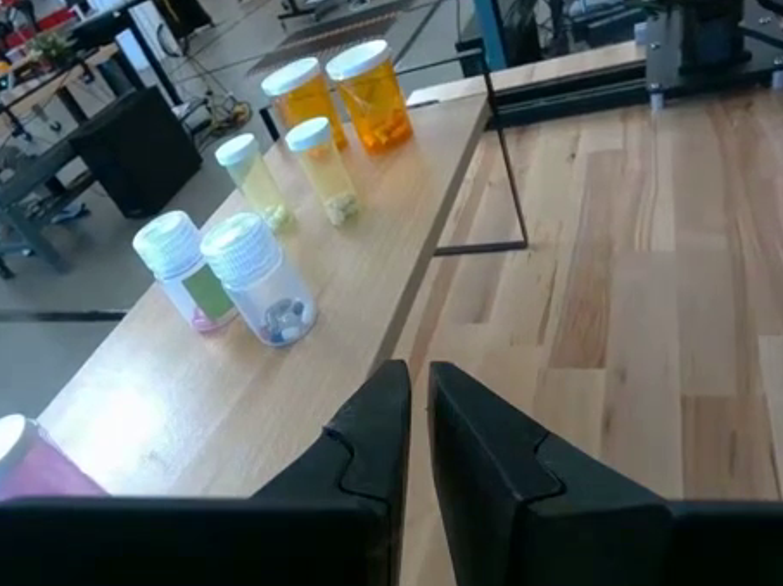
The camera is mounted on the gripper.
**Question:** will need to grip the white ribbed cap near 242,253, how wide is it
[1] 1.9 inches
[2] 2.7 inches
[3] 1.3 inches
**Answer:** 3

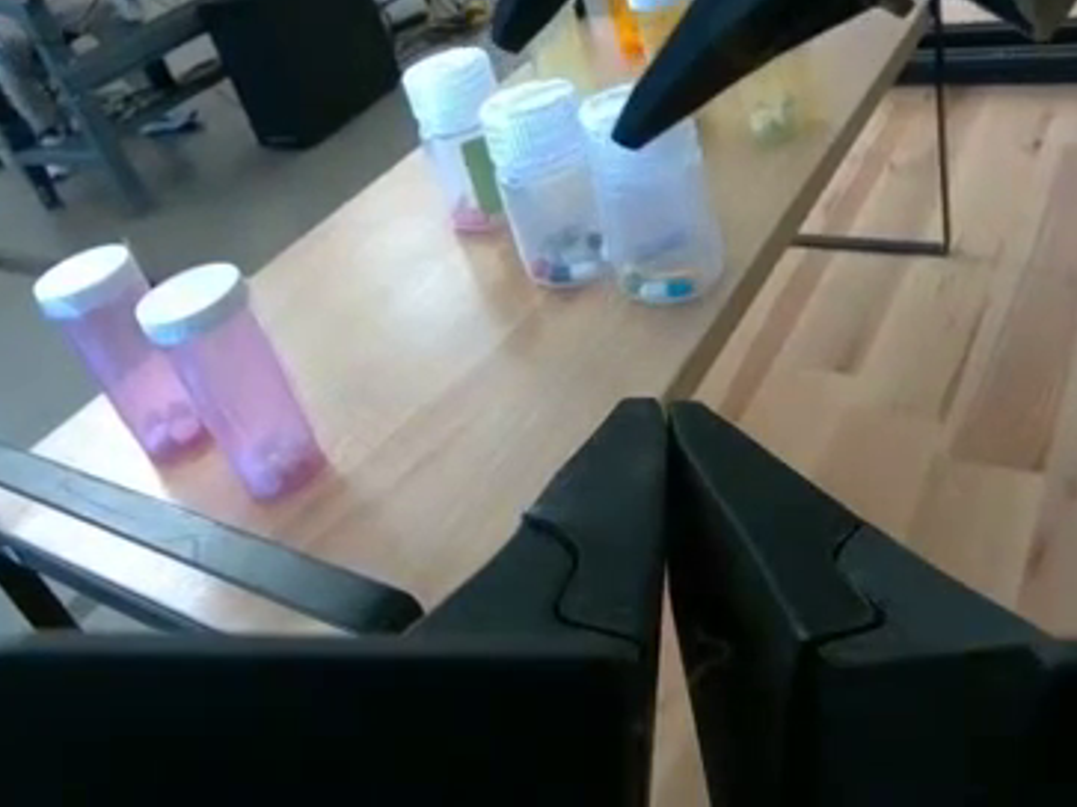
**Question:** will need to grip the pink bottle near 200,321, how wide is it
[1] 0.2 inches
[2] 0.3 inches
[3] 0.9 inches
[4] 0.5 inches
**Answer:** 3

